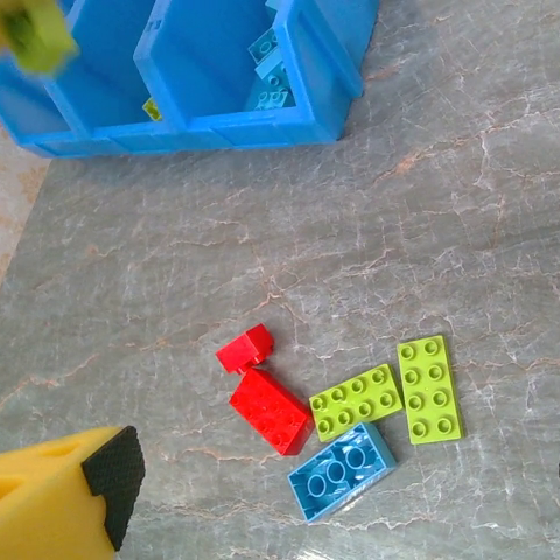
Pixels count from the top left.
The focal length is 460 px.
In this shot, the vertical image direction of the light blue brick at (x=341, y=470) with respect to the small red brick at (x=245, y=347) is down.
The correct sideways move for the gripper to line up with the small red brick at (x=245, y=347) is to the left.
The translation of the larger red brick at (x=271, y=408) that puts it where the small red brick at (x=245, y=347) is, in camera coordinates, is 0.021 m left, 0.042 m up and 0.011 m forward.
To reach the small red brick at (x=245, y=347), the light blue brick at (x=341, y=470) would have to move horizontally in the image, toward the left.
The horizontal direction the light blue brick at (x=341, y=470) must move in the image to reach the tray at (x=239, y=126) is left.
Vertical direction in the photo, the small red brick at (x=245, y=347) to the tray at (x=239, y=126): up.
